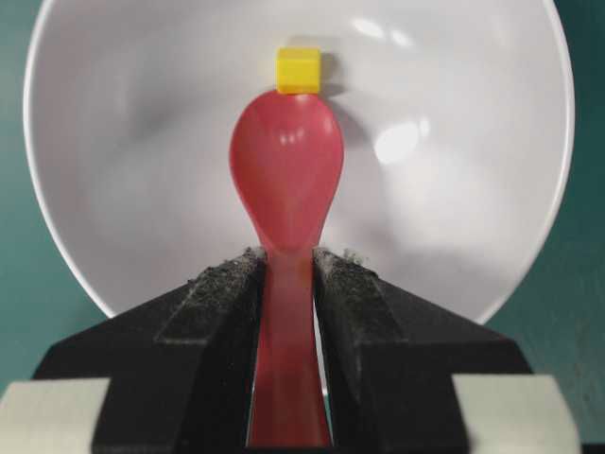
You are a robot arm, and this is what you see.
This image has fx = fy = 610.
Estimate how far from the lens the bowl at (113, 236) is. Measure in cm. about 20.2 cm
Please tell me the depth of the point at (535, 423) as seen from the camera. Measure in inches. about 2.8 in
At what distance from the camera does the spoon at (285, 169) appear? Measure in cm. about 18.5 cm
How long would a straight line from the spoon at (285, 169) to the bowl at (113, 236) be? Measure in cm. about 6.2 cm
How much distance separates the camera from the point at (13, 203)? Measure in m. about 0.252 m
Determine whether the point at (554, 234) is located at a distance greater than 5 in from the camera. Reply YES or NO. YES
